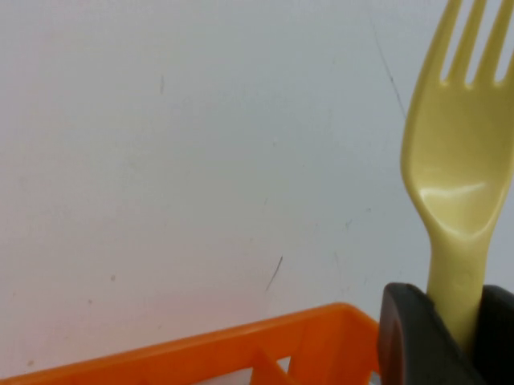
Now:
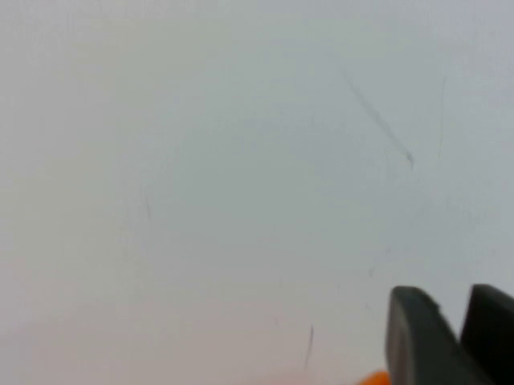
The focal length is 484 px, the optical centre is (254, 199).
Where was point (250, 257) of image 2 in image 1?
[243, 160]
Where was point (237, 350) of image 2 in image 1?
[207, 249]
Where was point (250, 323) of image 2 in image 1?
[226, 227]
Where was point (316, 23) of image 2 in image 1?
out of view
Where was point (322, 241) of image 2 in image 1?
[313, 170]
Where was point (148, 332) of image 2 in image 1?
[127, 199]
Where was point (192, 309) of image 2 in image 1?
[176, 191]
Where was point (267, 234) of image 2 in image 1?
[265, 143]
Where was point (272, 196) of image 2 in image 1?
[280, 106]
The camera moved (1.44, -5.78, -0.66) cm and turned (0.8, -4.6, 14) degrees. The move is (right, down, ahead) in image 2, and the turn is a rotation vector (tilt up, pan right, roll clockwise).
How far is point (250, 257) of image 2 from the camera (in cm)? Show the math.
Same point in image 1: (243, 160)
Lens distortion: small
With the camera's turn undone = (243, 160) rotated by (-0.8, 4.6, -14) degrees = (273, 166)
Parallax in y = 166 - 257 = -91 px
Pixels from centre = 166 - 199 = -33 px
Depth = (focal length * move down - pixels from centre * move ahead) / parallax = (484 * (-5.78) - (-33) * (-0.66)) / (-91) = (-2797.52 - 21.78) / (-91) = -2819.3 / (-91) = 31.0 cm
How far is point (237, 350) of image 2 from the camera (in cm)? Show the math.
Same point in image 1: (207, 249)
Lens distortion: small
With the camera's turn undone = (207, 249) rotated by (-0.8, 4.6, -14) degrees = (260, 261)
Parallax in y = 261 - 350 = -89 px
Pixels from centre = 261 - 199 = 62 px
Depth = (focal length * move down - pixels from centre * move ahead) / parallax = (484 * (-5.78) - 62 * (-0.66)) / (-89) = (-2797.52 - (-40.92)) / (-89) = -2756.6 / (-89) = 31.0 cm
